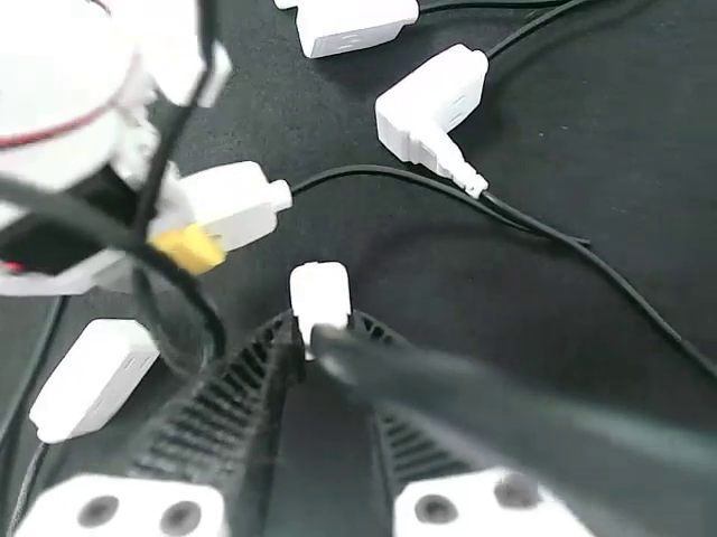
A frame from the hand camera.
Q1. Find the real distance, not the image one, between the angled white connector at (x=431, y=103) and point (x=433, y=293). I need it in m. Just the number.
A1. 0.079

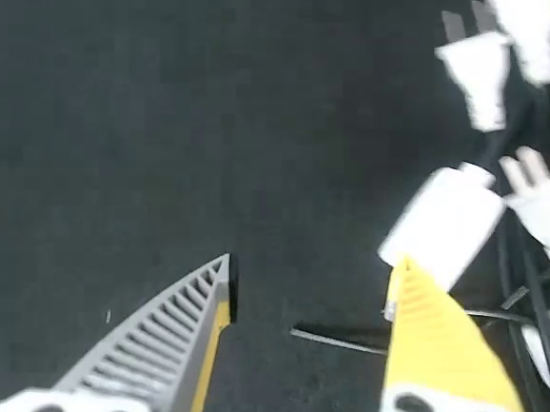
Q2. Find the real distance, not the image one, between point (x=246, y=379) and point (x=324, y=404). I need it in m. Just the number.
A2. 0.040

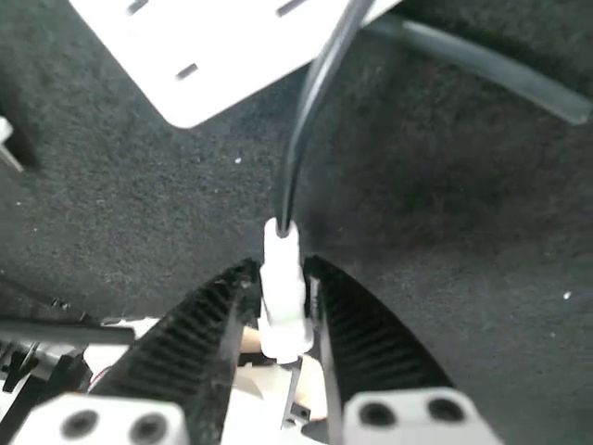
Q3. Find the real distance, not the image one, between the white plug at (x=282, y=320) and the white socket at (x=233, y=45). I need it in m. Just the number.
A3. 0.079

